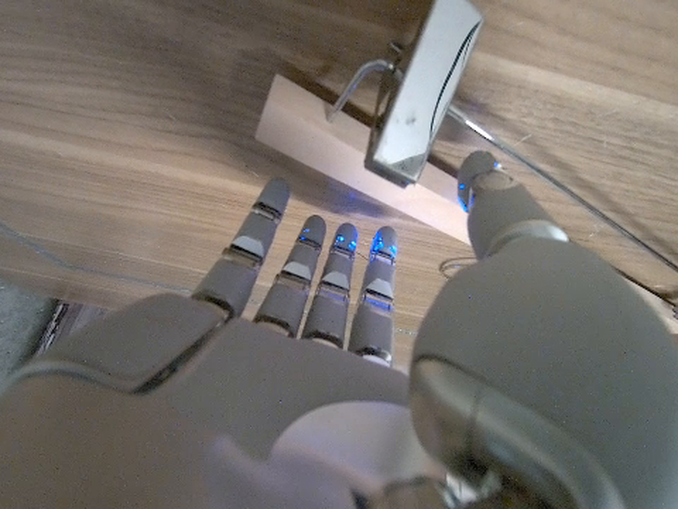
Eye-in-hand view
Of point (150, 170) and point (137, 130), the more remote from the camera is point (150, 170).
Of point (92, 157) and point (143, 118), the more remote from the camera is point (92, 157).
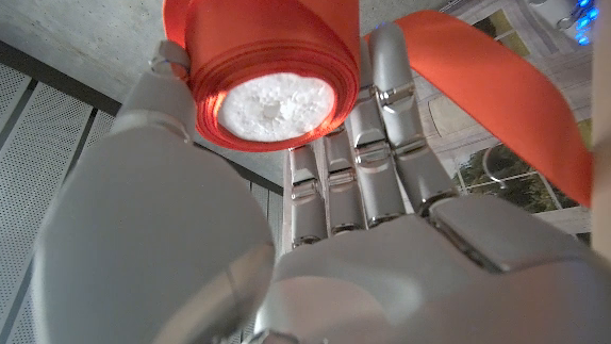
Of point (72, 49) and point (270, 197), the more remote from the camera is point (270, 197).
Of point (100, 71) and point (545, 198), the more remote from the camera is point (100, 71).
